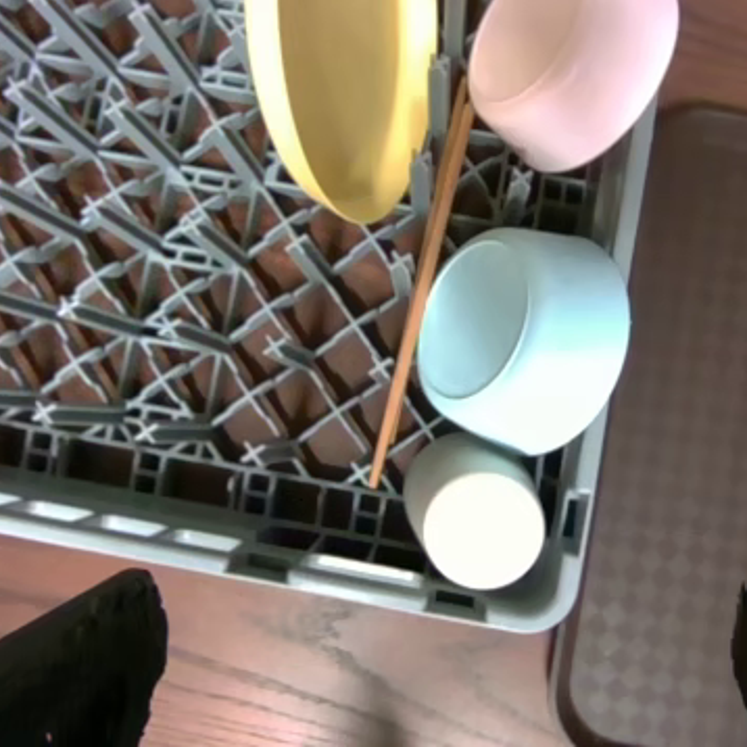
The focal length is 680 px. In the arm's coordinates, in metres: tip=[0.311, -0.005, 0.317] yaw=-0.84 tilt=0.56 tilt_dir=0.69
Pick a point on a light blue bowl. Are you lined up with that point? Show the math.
Light blue bowl: pixel (524, 339)
Going straight down, the gripper lands at: (426, 494)
Error right in the image: about 0.043 m
Error up in the image: about 0.072 m
Image right, in the arm's axes = (cos(yaw), sin(yaw)) = (cos(-0.84), sin(-0.84)) = (0.667, -0.745)
Image up, in the arm's axes = (-sin(yaw), cos(yaw)) = (0.745, 0.667)
Move = error right * image right + error up * image up = 0.043 * (0.667, -0.745) + 0.072 * (0.745, 0.667) = (0.082, 0.016) m
Goal = tip + move = (0.311, -0.005) + (0.082, 0.016) = (0.393, 0.011) m
Length of the move = sqrt(0.082^2 + 0.016^2) = 0.084 m
Lined up (within 0.02 m)? 0.084 >= 0.02, so no
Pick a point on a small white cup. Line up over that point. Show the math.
Small white cup: pixel (478, 524)
Going straight down, the gripper lands at: (426, 494)
Error right in the image: about 0.024 m
Error up in the image: about -0.012 m
Image right, in the arm's axes = (cos(yaw), sin(yaw)) = (cos(-0.84), sin(-0.84)) = (0.667, -0.745)
Image up, in the arm's axes = (-sin(yaw), cos(yaw)) = (0.745, 0.667)
Move = error right * image right + error up * image up = 0.024 * (0.667, -0.745) + (-0.012) * (0.745, 0.667) = (0.007, -0.026) m
Goal = tip + move = (0.311, -0.005) + (0.007, -0.026) = (0.318, -0.031) m
Length of the move = sqrt(0.007^2 + (-0.026)^2) = 0.027 m
Lined up to begin with (within 0.02 m)? 0.027 >= 0.02, so no
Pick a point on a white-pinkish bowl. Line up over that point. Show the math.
White-pinkish bowl: pixel (572, 71)
Going straight down, the gripper lands at: (426, 494)
Error right in the image: about 0.068 m
Error up in the image: about 0.203 m
Image right, in the arm's axes = (cos(yaw), sin(yaw)) = (cos(-0.84), sin(-0.84)) = (0.667, -0.745)
Image up, in the arm's axes = (-sin(yaw), cos(yaw)) = (0.745, 0.667)
Move = error right * image right + error up * image up = 0.068 * (0.667, -0.745) + 0.203 * (0.745, 0.667) = (0.197, 0.085) m
Goal = tip + move = (0.311, -0.005) + (0.197, 0.085) = (0.508, 0.080) m
Length of the move = sqrt(0.197^2 + 0.085^2) = 0.215 m
Lined up to begin with (within 0.02 m)? 0.215 >= 0.02, so no
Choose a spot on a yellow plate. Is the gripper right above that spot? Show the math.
Yellow plate: pixel (343, 90)
Going straight down, the gripper lands at: (426, 494)
Error right in the image: about -0.045 m
Error up in the image: about 0.209 m
Image right, in the arm's axes = (cos(yaw), sin(yaw)) = (cos(-0.84), sin(-0.84)) = (0.667, -0.745)
Image up, in the arm's axes = (-sin(yaw), cos(yaw)) = (0.745, 0.667)
Move = error right * image right + error up * image up = -0.045 * (0.667, -0.745) + 0.209 * (0.745, 0.667) = (0.126, 0.173) m
Goal = tip + move = (0.311, -0.005) + (0.126, 0.173) = (0.437, 0.168) m
Length of the move = sqrt(0.126^2 + 0.173^2) = 0.214 m
Lined up (within 0.02 m)? 0.214 >= 0.02, so no
